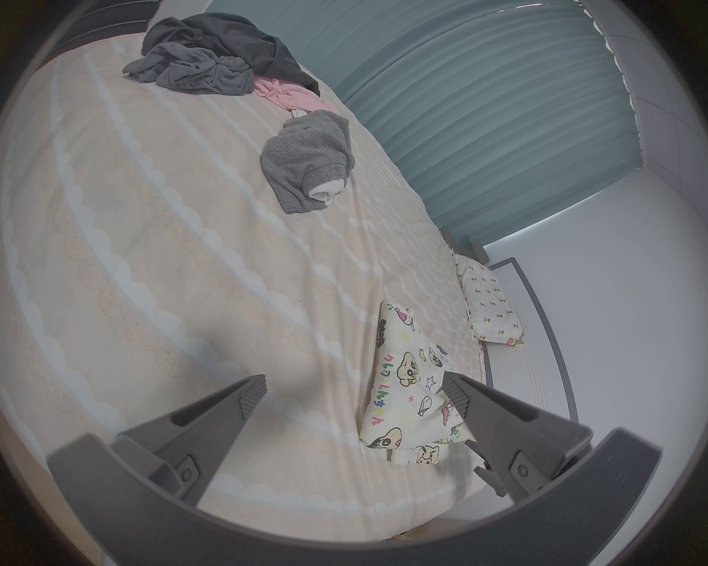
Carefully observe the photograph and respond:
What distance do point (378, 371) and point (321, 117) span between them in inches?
16.51

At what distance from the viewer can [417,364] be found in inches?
9.59

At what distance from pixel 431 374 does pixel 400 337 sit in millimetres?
93

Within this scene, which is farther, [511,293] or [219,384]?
[511,293]

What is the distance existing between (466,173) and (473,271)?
0.766 metres

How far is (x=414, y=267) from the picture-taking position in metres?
0.501

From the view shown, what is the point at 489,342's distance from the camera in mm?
1040

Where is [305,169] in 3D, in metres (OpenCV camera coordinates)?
(-0.059, -0.141, 0.212)

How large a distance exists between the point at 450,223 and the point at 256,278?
5.817 feet

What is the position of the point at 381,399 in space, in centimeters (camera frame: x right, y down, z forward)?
(3.1, 12.8, 18.9)

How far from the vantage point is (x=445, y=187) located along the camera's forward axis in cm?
133.3

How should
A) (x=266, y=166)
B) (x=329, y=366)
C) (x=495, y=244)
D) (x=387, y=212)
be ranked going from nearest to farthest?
(x=329, y=366) < (x=266, y=166) < (x=387, y=212) < (x=495, y=244)

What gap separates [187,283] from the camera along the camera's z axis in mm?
118

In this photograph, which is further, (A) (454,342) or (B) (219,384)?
(A) (454,342)

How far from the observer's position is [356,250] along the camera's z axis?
31.1 centimetres

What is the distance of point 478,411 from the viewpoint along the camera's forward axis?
61 mm

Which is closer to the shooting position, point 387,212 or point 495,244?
point 387,212

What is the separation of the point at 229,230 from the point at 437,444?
410mm

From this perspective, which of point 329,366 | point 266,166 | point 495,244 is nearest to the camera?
point 329,366

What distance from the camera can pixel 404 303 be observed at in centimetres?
37.4

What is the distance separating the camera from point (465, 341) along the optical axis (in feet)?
2.226

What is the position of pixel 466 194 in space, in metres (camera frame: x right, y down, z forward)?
(0.922, -0.725, 1.325)

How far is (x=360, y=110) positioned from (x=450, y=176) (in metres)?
0.820
